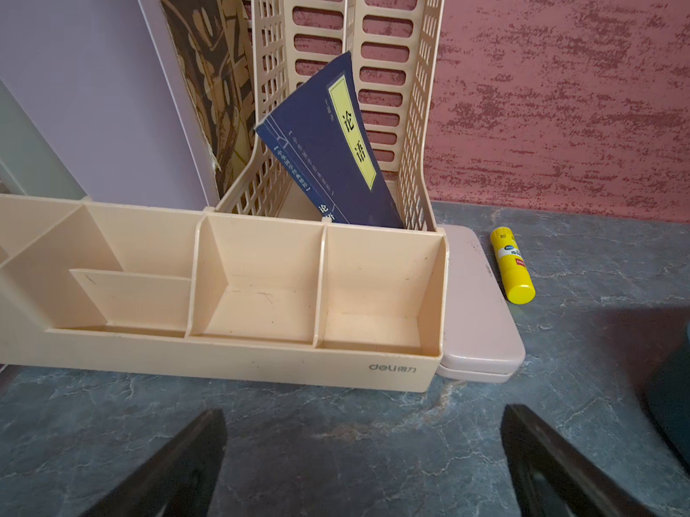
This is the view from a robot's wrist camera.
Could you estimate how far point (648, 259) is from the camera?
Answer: Somewhere near 0.341 m.
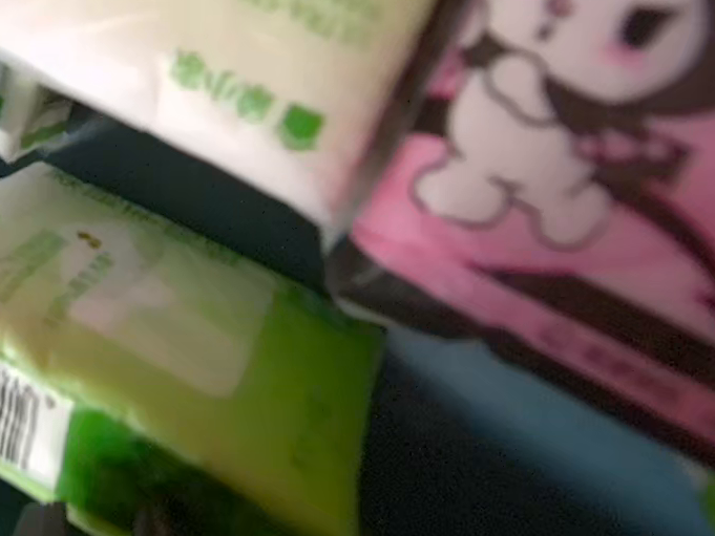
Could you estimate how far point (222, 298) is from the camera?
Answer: Somewhere near 0.120 m.
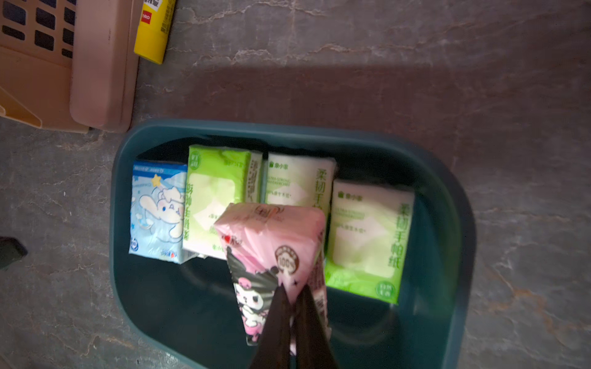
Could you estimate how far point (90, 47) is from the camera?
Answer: Somewhere near 0.225 m.
